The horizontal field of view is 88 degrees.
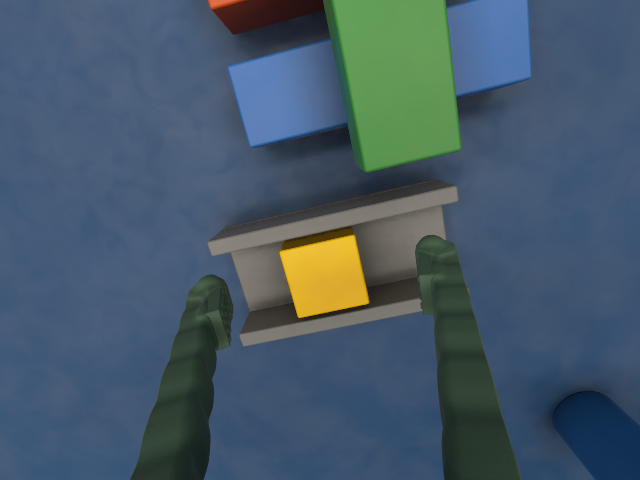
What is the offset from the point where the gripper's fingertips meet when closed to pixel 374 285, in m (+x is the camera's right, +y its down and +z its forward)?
(0.046, 0.020, 0.113)

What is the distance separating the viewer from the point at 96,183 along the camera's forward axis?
0.891 feet

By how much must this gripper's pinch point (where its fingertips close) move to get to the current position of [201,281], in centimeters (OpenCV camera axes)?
(-5.9, 0.1, -1.1)

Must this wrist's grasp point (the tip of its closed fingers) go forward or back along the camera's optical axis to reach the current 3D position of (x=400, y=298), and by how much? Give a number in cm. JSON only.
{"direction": "forward", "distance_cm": 8.1}

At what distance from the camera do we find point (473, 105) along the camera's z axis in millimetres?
251

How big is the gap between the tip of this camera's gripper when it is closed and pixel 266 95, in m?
0.118

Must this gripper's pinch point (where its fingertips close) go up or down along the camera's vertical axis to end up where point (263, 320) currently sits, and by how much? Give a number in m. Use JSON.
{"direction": "down", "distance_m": 0.047}

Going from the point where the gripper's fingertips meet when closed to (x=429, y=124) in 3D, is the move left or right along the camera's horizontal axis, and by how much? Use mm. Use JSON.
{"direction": "right", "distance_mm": 53}

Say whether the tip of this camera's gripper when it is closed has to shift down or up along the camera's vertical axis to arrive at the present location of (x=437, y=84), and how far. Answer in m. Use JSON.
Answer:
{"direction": "up", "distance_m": 0.093}

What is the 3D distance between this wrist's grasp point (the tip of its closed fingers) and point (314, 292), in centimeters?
7.5

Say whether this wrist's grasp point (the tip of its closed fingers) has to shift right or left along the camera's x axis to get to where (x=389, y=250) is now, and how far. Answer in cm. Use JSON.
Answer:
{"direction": "right", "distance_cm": 5.7}

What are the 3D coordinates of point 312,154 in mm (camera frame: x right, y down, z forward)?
(-6, -68, 263)

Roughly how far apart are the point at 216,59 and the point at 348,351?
27.1 cm

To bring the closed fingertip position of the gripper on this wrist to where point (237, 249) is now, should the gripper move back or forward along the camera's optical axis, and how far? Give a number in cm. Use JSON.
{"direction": "forward", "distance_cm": 6.5}

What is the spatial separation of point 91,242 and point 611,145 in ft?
1.425

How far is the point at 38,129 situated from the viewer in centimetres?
26.0

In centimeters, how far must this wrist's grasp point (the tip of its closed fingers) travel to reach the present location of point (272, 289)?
12.5

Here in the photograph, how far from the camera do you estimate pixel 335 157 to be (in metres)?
0.263

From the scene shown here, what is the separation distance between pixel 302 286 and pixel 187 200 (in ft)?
0.402

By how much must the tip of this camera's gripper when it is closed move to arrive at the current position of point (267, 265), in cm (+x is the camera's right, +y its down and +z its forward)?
(-4.6, 0.3, 10.9)
